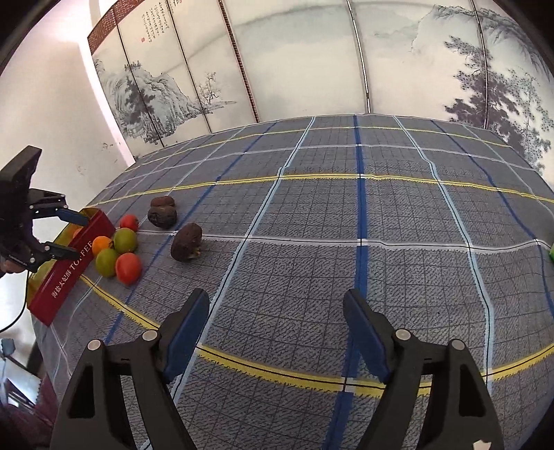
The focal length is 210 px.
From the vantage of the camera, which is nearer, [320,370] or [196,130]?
[320,370]

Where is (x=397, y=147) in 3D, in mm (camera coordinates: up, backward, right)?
(140, -278, 193)

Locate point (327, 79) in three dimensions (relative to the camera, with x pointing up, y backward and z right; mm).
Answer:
(613, -652, 202)

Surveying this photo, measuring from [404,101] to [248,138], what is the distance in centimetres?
62.3

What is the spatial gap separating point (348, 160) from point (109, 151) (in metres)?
2.10

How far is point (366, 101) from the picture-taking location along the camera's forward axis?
65.9 cm

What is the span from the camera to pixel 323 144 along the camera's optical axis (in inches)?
13.16

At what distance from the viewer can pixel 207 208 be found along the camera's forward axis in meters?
0.26

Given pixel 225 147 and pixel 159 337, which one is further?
pixel 225 147

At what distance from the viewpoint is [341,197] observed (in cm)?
21.6

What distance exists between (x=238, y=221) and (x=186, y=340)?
0.539 feet

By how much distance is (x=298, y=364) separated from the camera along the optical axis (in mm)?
111

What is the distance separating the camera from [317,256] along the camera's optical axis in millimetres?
168

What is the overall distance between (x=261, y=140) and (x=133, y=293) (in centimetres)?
37.5

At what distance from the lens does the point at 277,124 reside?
0.50 m

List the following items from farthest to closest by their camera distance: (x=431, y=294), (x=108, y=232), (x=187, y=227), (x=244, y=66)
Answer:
(x=244, y=66) → (x=108, y=232) → (x=187, y=227) → (x=431, y=294)

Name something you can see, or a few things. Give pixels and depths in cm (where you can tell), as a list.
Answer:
- red tin (69, 273)
- painted folding screen (311, 69): 64.1 cm
- fruits (125, 240): 21.9 cm

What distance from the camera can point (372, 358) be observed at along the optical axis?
0.07 meters
